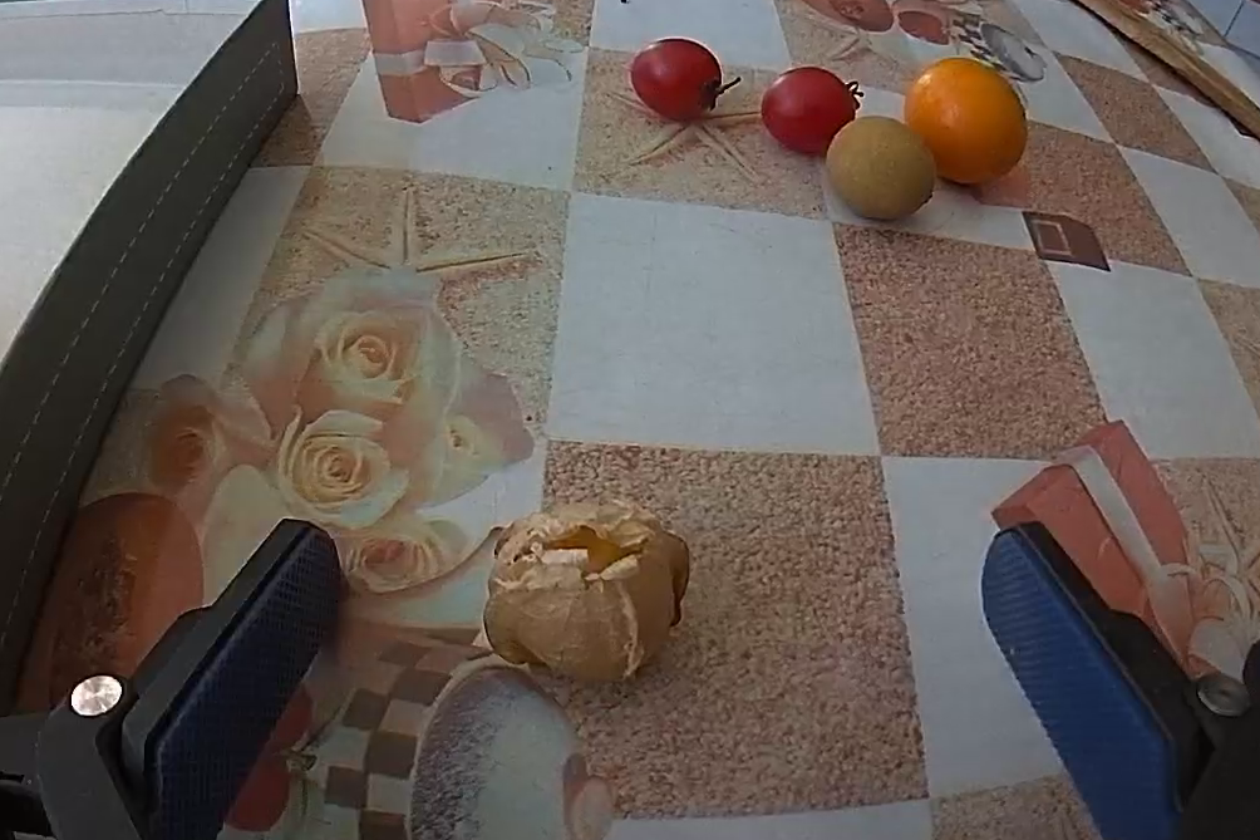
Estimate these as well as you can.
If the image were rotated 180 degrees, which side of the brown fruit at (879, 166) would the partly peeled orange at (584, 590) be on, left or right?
Right.
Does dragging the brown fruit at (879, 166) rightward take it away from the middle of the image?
Yes.
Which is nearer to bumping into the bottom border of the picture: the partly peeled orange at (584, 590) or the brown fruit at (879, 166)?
The partly peeled orange.
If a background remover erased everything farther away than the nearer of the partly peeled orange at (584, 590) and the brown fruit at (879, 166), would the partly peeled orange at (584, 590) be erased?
No.
